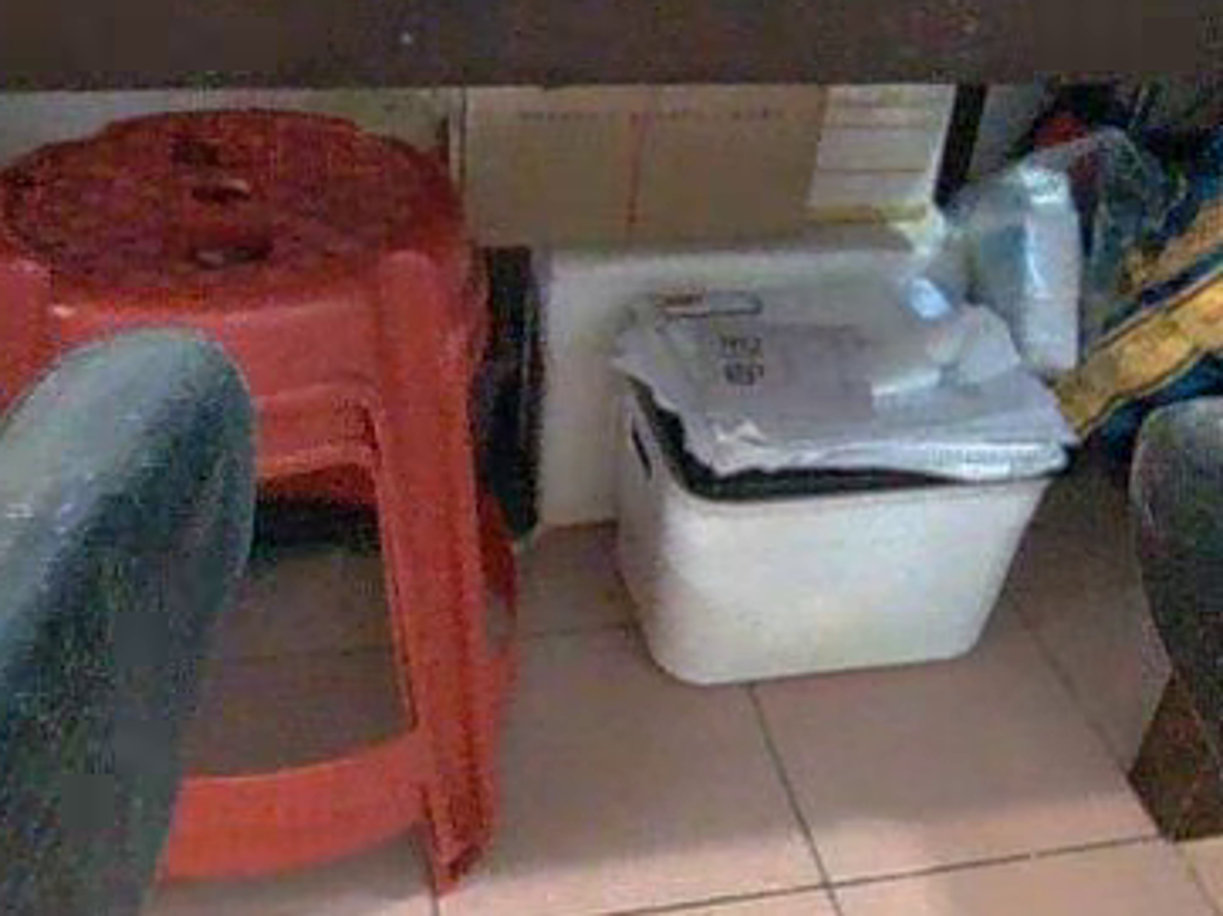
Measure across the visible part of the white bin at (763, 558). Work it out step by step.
Actual size ≈ 32.3 cm
Endpoints: (618, 530), (992, 604)
Apparent size = √((992 - 618)² + (604 - 530)²) = 381 px
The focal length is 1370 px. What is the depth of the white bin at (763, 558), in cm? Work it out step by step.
Distance = focal length · actual size / apparent size = 1370 · 32.3 / 381 = 116.1 cm
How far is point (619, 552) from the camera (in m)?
1.249
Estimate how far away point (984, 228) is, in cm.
119.6
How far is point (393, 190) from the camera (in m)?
0.852
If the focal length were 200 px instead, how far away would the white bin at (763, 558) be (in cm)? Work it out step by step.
Distance = focal length · actual size / apparent size = 200 · 32.3 / 381 = 17.0 cm
